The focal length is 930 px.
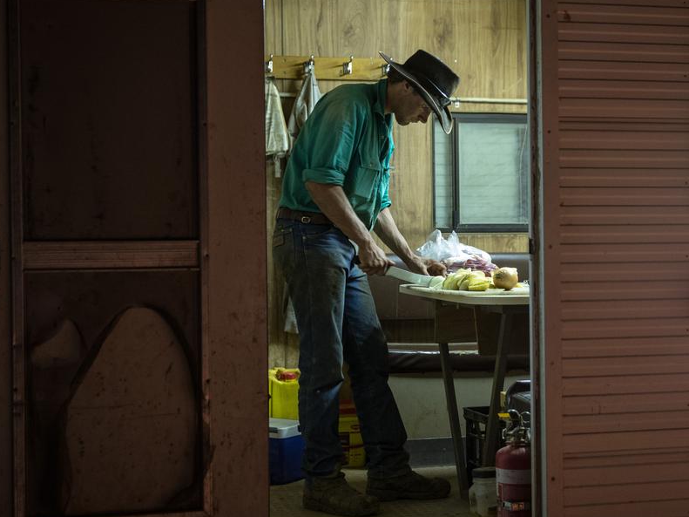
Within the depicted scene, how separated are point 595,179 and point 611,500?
1053 mm

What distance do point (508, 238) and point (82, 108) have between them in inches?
200

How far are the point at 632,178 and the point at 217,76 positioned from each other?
1399mm

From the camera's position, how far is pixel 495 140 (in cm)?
731

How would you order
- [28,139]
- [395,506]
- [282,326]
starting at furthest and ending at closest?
[282,326], [395,506], [28,139]

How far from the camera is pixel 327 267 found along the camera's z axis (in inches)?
161

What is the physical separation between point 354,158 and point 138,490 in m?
1.92

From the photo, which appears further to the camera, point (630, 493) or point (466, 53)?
point (466, 53)

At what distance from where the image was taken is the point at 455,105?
7.19 meters

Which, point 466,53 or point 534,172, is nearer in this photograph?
point 534,172

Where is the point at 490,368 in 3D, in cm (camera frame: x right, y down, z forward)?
(84, 63, 538)

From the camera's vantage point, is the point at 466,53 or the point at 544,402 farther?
the point at 466,53

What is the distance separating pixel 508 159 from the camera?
7334 mm

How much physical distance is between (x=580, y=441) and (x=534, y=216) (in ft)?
2.45

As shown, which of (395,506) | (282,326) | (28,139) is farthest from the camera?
(282,326)

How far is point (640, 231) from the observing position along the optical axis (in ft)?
10.2

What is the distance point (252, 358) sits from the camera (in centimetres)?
283

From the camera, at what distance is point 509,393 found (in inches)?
167

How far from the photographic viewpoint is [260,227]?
2843 mm

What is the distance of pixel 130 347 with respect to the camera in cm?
276

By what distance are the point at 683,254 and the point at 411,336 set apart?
3885 mm

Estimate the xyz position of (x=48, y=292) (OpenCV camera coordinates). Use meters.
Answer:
(-0.86, 0.10, 2.71)

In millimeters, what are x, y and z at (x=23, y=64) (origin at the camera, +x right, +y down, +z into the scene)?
(-927, -562, 2682)
